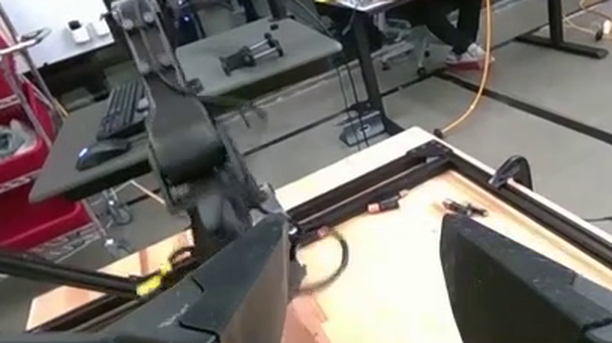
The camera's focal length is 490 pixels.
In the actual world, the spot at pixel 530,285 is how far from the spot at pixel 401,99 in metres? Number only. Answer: 3.34
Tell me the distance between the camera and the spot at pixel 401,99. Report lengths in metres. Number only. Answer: 3.31
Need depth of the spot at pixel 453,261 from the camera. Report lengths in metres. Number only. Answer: 0.10
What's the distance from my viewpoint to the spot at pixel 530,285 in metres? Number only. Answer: 0.07
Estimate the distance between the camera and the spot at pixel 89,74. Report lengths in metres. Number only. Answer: 2.95
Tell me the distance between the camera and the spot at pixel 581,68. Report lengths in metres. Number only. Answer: 2.91
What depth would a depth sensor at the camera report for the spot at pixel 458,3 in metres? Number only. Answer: 2.84
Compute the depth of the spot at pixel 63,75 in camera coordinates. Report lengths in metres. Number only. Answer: 2.88
